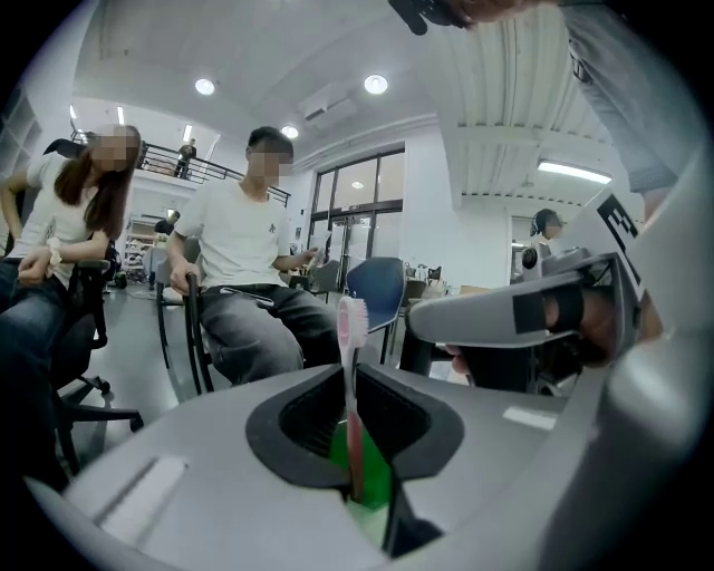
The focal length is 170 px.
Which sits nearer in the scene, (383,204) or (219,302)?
(219,302)

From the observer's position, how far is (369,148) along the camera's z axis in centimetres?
426.2

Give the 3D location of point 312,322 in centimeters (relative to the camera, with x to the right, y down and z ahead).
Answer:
(-11.3, 11.5, 45.7)

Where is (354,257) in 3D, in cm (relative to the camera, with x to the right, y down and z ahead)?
(3.2, -75.3, 501.0)

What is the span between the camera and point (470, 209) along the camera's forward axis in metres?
3.072

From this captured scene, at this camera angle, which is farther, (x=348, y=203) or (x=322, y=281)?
(x=348, y=203)

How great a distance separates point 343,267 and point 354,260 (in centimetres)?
45.1

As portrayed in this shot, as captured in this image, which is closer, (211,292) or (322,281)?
(211,292)

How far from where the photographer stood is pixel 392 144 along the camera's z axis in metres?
3.938

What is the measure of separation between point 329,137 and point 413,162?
10.395ft

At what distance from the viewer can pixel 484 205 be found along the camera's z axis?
2895 mm

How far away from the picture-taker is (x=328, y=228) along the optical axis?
5.539 meters

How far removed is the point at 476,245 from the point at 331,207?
449.1 cm

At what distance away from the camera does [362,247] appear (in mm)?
4871

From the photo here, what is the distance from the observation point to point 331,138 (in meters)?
4.629

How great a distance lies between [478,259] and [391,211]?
254.5 cm

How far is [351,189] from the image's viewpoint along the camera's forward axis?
5045mm

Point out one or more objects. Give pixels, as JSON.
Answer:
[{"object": "green cup", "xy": [370, 474]}, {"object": "pink toothbrush", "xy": [351, 336]}]
